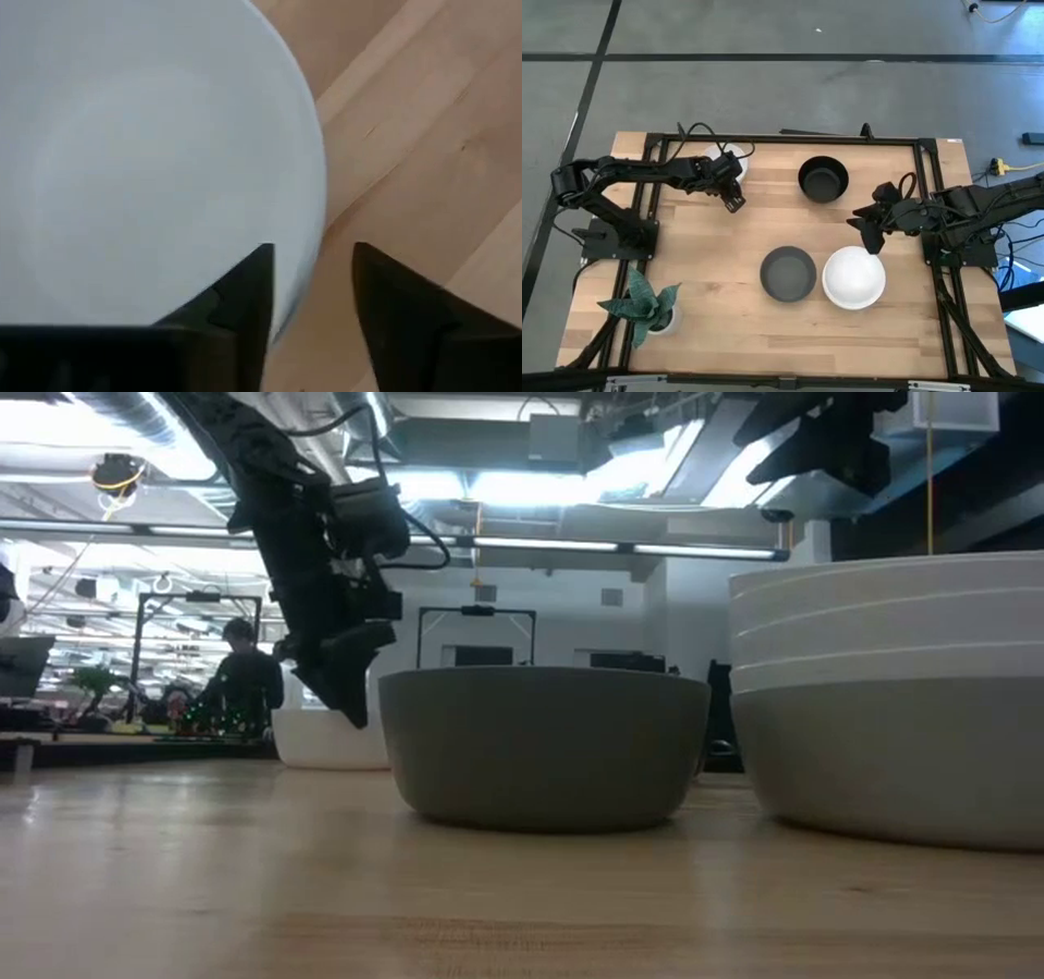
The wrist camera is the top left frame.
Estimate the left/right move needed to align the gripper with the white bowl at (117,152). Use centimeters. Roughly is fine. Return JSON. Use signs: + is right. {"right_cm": -9}
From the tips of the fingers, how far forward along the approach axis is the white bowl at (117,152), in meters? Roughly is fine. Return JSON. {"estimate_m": 0.06}
